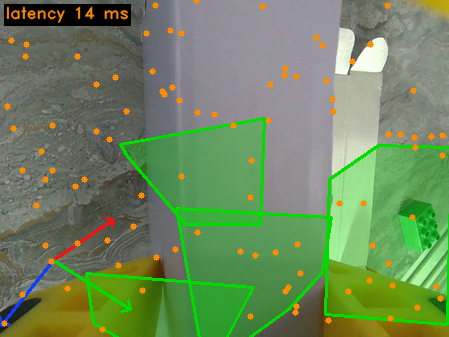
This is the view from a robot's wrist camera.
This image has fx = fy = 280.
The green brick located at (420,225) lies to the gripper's right.
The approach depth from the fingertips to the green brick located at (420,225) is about 177 millimeters.
